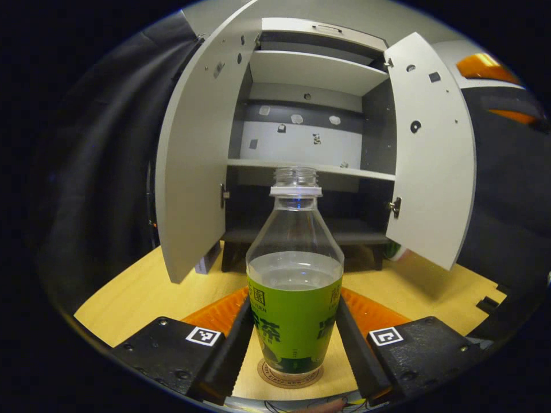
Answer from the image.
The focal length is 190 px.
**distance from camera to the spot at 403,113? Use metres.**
0.356 metres

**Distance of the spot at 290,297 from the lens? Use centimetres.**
8.9 centimetres

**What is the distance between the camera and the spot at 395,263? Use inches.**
20.1 inches

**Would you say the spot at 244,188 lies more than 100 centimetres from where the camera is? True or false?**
false

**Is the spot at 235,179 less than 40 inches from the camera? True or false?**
true

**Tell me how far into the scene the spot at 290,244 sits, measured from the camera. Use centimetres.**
10.2 centimetres

